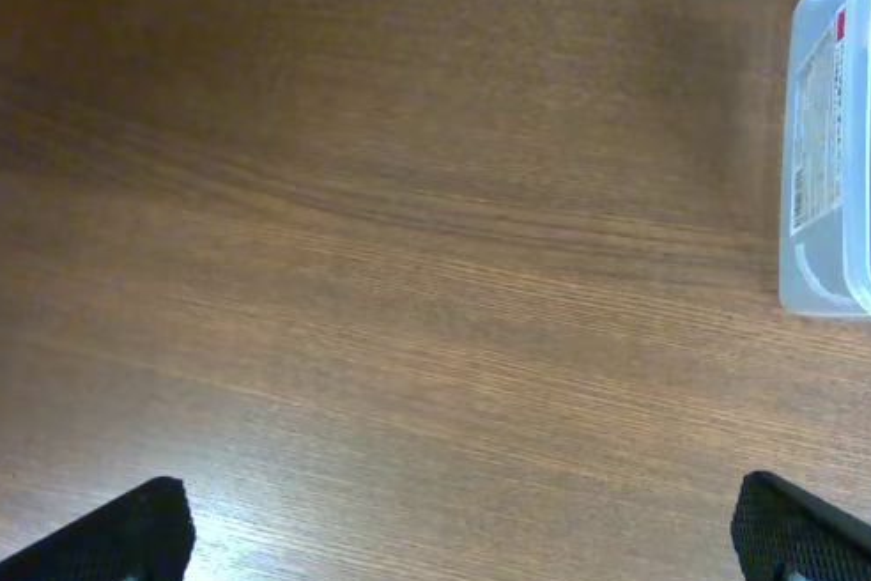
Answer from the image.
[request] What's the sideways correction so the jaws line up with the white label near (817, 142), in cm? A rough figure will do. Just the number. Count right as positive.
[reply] 14
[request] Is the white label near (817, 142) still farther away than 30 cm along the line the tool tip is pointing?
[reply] No
